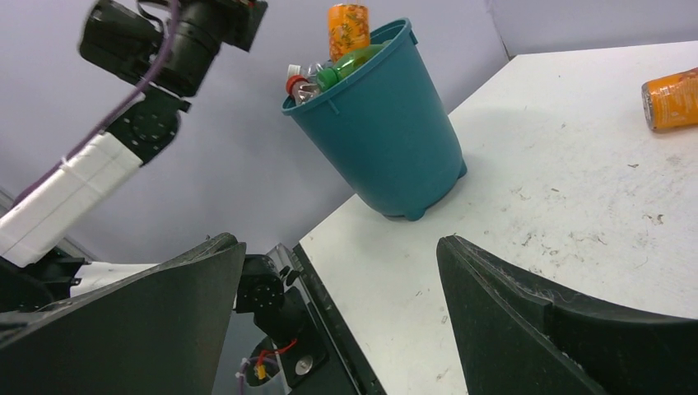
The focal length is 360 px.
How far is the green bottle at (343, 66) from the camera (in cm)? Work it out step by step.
Real span ≈ 10.1 cm
Edge pixels: (317, 84), (377, 44)
Span in the image = √((377 - 317)² + (84 - 44)²) = 72 px
Depth = focal length · real span / span in the image = 360 · 10.1 / 72 = 50.5 cm
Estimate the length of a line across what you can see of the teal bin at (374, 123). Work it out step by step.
Real span ≈ 19.5 cm
Edge pixels: (338, 170), (436, 93)
Span in the image = √((436 - 338)² + (170 - 93)²) = 125 px
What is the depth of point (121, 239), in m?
0.712
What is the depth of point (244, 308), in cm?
50.3
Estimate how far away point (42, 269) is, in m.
0.417
